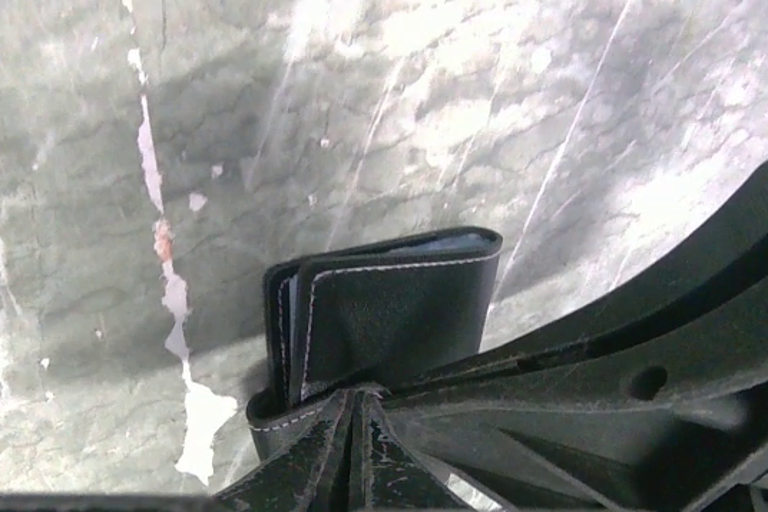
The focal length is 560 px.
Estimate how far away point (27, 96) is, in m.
0.105
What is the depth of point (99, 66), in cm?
10.9
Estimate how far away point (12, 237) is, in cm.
11.5
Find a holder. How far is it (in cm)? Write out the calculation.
Pixel: (396, 310)
Edges: (269, 362), (501, 246)
Span in the image = sqrt((501 - 269)^2 + (362 - 246)^2) = 259 px
Physical span ≈ 7.4 cm
Depth = focal length * physical span / span in the image = 560 * 7.4 / 259 = 16.0 cm
